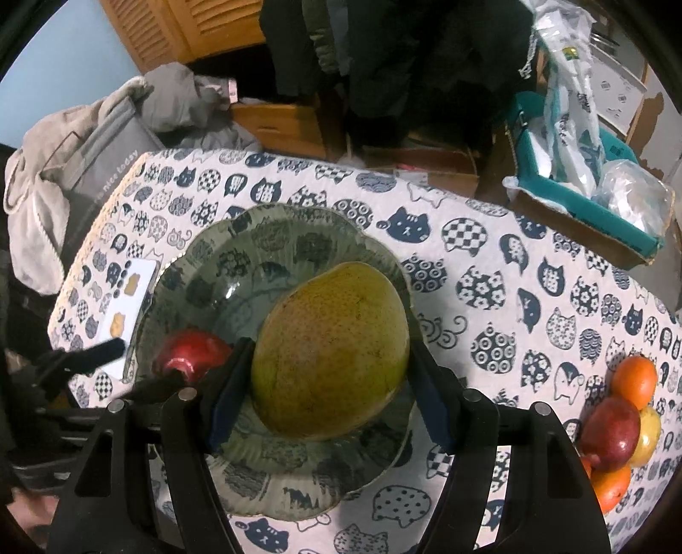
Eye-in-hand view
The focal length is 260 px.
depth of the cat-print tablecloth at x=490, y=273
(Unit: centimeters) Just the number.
18.0
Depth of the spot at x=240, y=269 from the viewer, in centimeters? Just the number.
25.6
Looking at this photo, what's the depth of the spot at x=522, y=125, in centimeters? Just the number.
27.8
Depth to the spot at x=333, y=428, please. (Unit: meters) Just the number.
0.085
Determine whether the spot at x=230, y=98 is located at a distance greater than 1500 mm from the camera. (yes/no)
No.
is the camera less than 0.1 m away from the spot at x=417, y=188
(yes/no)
No.
